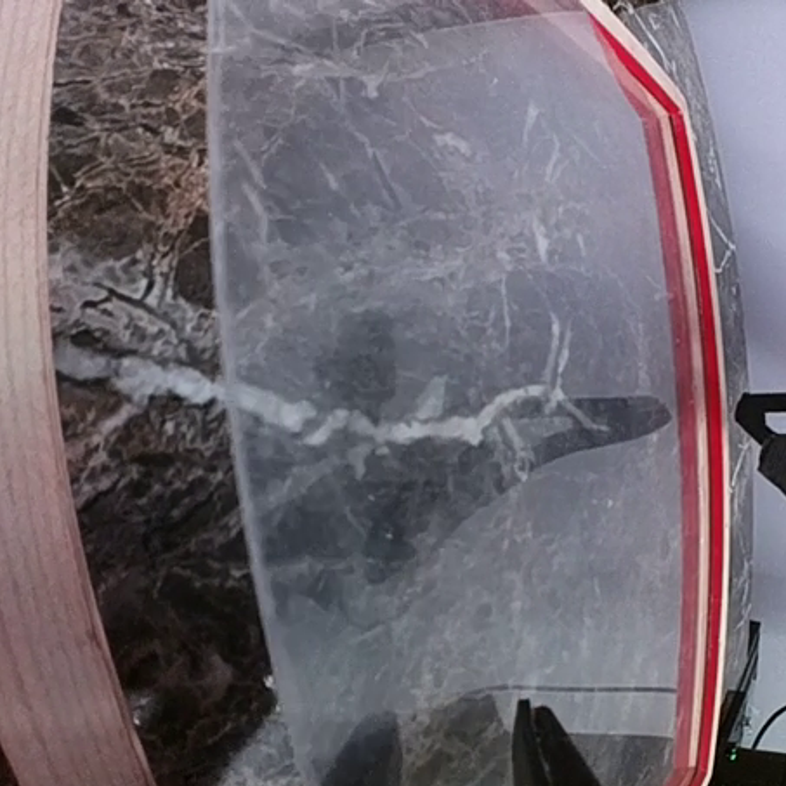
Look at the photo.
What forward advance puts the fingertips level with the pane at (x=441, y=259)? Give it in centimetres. 8 cm.
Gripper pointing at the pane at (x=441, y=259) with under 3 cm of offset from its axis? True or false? false
